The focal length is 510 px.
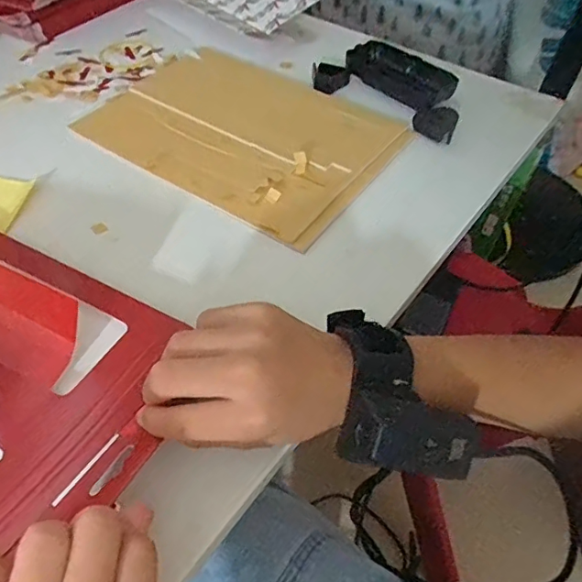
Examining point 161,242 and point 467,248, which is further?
point 467,248

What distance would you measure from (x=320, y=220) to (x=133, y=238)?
0.144 metres

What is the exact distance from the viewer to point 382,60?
1.794 feet

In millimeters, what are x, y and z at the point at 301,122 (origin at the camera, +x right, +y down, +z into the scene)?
(10, -160, 497)

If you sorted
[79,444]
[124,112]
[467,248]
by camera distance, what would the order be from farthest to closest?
[467,248]
[124,112]
[79,444]

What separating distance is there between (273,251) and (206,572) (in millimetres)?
232

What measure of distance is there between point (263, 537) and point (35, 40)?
0.563m

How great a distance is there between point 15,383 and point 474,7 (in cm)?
136.6

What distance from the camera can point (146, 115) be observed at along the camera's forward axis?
1.583 ft

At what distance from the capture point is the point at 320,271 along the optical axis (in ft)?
1.254

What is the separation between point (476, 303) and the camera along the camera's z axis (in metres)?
0.716

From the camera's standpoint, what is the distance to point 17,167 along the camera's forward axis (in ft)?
1.394

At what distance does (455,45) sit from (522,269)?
659 millimetres

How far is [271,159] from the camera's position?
0.445 metres

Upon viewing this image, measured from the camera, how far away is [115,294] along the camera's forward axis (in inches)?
12.95

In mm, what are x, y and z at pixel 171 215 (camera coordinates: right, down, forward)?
(-93, -59, 397)

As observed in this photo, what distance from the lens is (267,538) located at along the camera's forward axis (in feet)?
1.214

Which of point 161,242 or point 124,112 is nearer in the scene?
point 161,242

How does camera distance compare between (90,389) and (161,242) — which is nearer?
(90,389)

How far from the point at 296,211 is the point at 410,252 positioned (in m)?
0.095

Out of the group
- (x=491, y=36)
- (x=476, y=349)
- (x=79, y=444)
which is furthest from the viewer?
(x=491, y=36)

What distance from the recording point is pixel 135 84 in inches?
20.40

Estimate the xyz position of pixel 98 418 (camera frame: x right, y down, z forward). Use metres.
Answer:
(-0.103, 0.068, 0.264)
